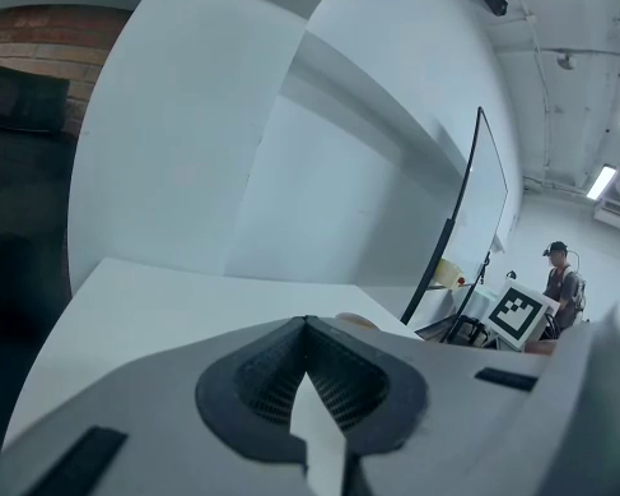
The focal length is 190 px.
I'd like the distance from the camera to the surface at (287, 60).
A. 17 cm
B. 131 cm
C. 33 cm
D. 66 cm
C

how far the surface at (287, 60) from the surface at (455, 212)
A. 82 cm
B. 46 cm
A

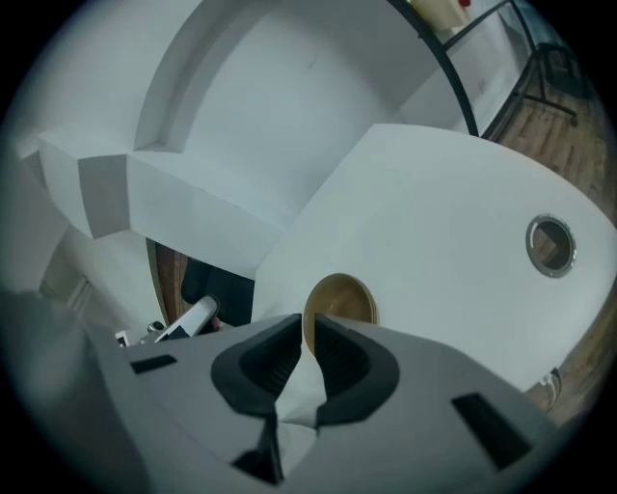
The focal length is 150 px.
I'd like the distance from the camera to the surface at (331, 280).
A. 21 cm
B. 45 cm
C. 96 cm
A

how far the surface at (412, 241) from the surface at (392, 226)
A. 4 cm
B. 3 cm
A

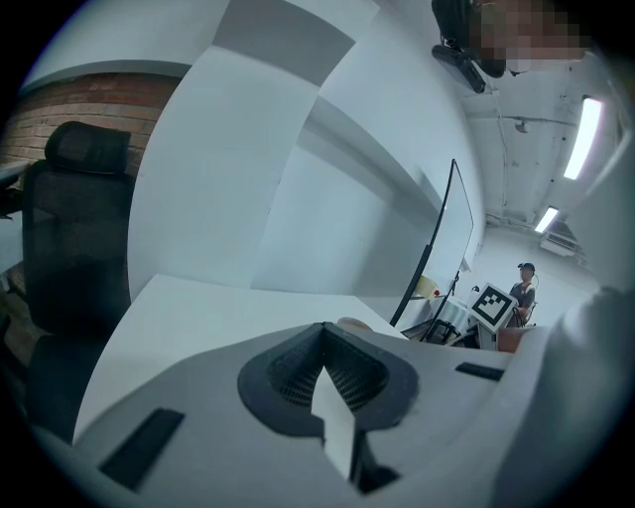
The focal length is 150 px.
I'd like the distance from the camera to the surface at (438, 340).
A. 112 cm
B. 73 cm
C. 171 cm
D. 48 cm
C

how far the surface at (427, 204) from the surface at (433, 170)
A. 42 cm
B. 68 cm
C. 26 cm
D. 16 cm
C

